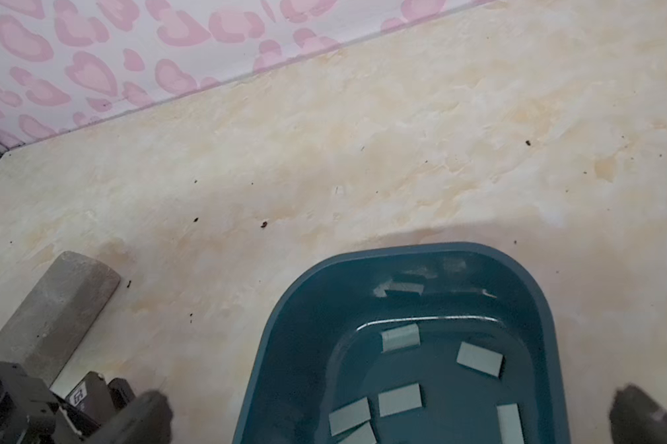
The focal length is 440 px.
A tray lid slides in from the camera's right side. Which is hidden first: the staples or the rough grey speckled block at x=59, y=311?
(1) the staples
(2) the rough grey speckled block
1
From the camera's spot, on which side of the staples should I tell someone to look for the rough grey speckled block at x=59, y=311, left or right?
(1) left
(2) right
1
